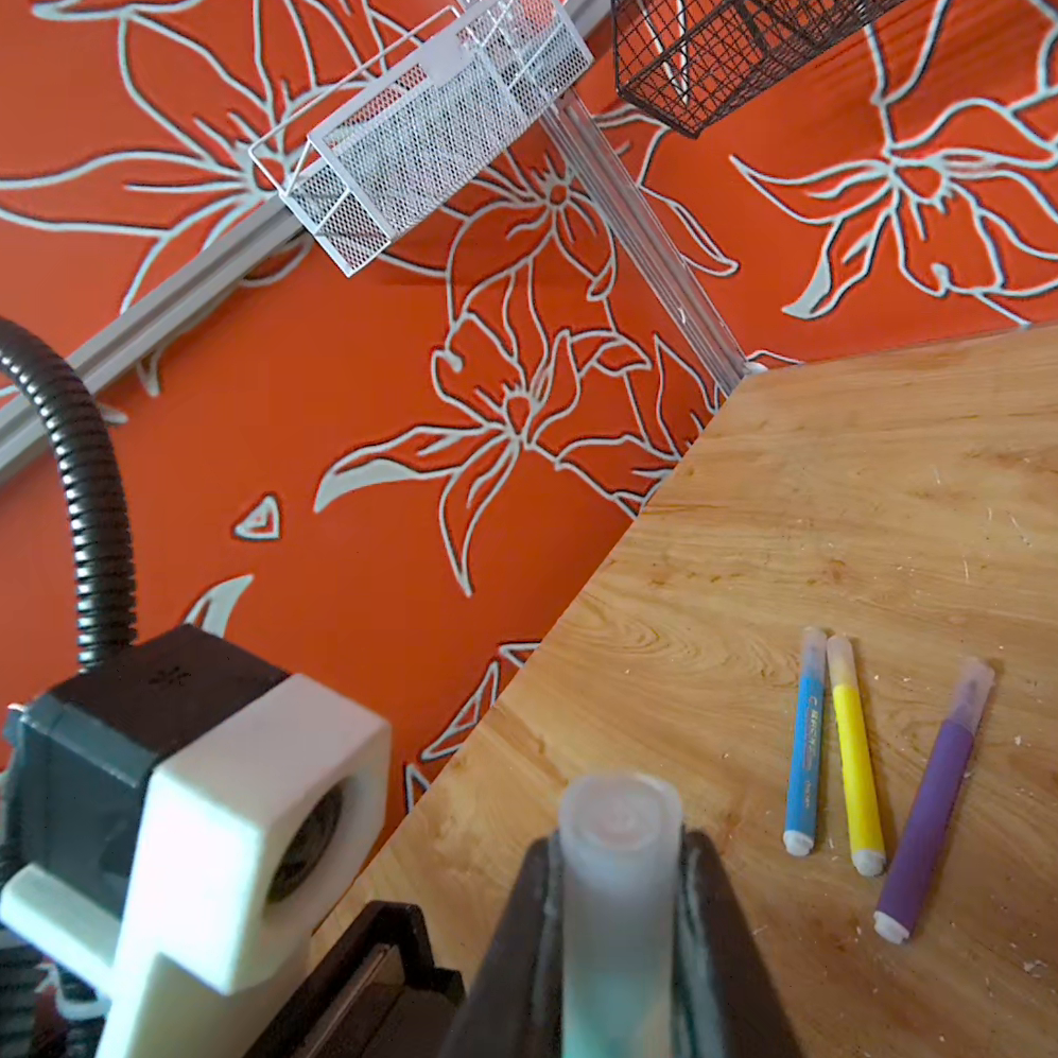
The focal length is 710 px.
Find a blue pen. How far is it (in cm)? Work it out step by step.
Pixel: (802, 796)
Edges: (798, 856), (817, 627)
Apparent size = √((817 − 798)² + (856 − 627)²) = 230 px
Real size ≈ 13.2 cm
Depth = focal length × real size / apparent size = 710 × 13.2 / 230 = 40.7 cm
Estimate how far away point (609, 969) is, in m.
0.07
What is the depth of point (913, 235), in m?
0.61
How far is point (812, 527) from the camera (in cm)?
55.7
